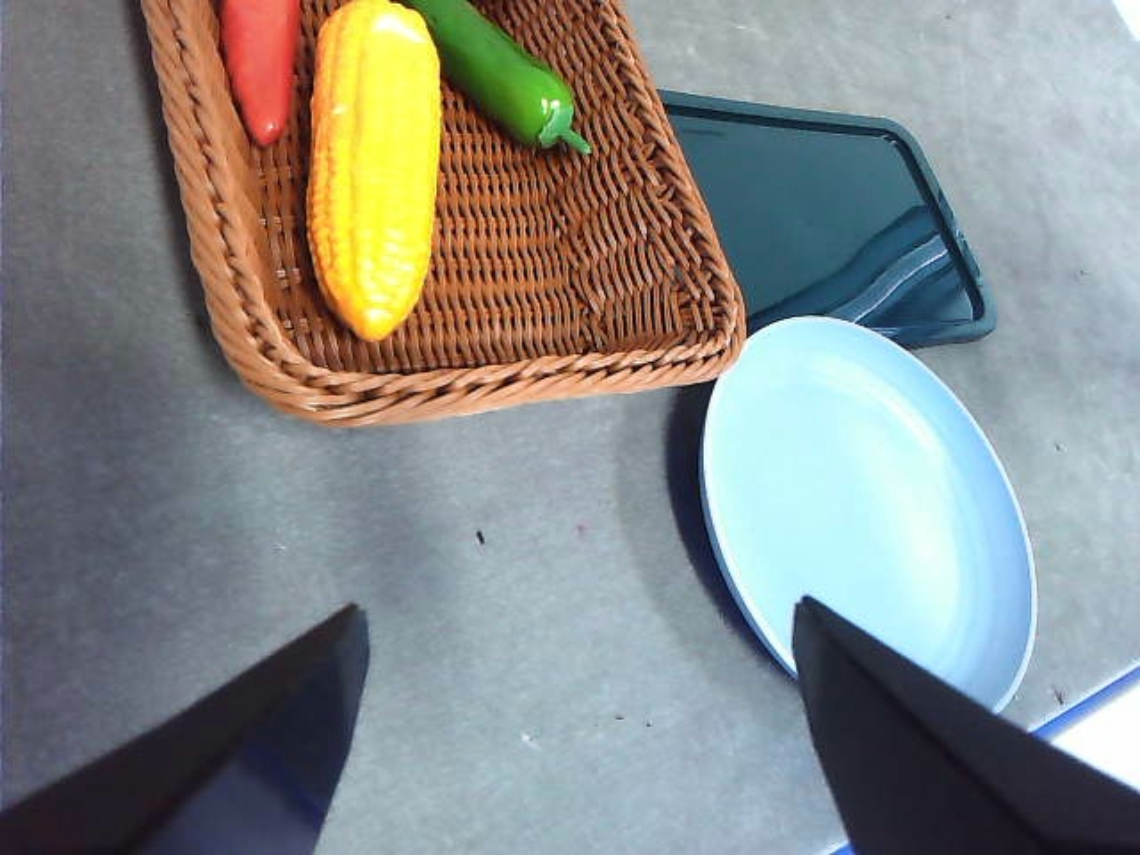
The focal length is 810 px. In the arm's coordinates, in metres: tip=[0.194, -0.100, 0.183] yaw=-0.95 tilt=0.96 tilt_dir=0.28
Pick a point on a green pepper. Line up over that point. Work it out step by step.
Green pepper: at (501, 73)
Spot straight below the gripper: (357, 770)
Gap right in the picture: about 0.012 m
Gap up in the picture: about 0.269 m
Picture right, in the arm's axes = (cos(yaw), sin(yaw)) = (cos(-0.95), sin(-0.95)) = (0.582, -0.813)
Picture up, in the arm's axes = (-sin(yaw), cos(yaw)) = (0.813, 0.582)
Move = gap right * picture right + gap up * picture up = 0.012 * (0.582, -0.813) + 0.269 * (0.813, 0.582) = (0.226, 0.147) m
Goal = tip + move = (0.194, -0.100) + (0.226, 0.147) = (0.420, 0.047) m
Length of the move = sqrt(0.226^2 + 0.147^2) = 0.270 m
Lined up before moving (within 0.02 m)? 0.270 >= 0.02, so no
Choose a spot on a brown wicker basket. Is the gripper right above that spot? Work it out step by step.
Brown wicker basket: at (483, 382)
Spot straight below the gripper: (357, 770)
Gap right in the picture: about 0.010 m
Gap up in the picture: about 0.106 m
Picture right, in the arm's axes = (cos(yaw), sin(yaw)) = (cos(-0.95), sin(-0.95)) = (0.582, -0.813)
Picture up, in the arm's axes = (-sin(yaw), cos(yaw)) = (0.813, 0.582)
Move = gap right * picture right + gap up * picture up = 0.010 * (0.582, -0.813) + 0.106 * (0.813, 0.582) = (0.092, 0.054) m
Goal = tip + move = (0.194, -0.100) + (0.092, 0.054) = (0.286, -0.046) m
Length of the move = sqrt(0.092^2 + 0.054^2) = 0.107 m
Lined up (within 0.02 m)? 0.107 >= 0.02, so no
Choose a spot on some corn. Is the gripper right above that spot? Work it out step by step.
Corn: at (376, 161)
Spot straight below the gripper: (357, 770)
Gap right in the picture: about -0.033 m, after correcting for the viewing angle (in raw pixels, the point is right of the landing spot)
Gap up in the picture: about 0.185 m
Picture right, in the arm's axes = (cos(yaw), sin(yaw)) = (cos(-0.95), sin(-0.95)) = (0.582, -0.813)
Picture up, in the arm's axes = (-sin(yaw), cos(yaw)) = (0.813, 0.582)
Move = gap right * picture right + gap up * picture up = -0.033 * (0.582, -0.813) + 0.185 * (0.813, 0.582) = (0.131, 0.134) m
Goal = tip + move = (0.194, -0.100) + (0.131, 0.134) = (0.325, 0.034) m
Length of the move = sqrt(0.131^2 + 0.134^2) = 0.187 m
Lined up (within 0.02 m)? 0.187 >= 0.02, so no
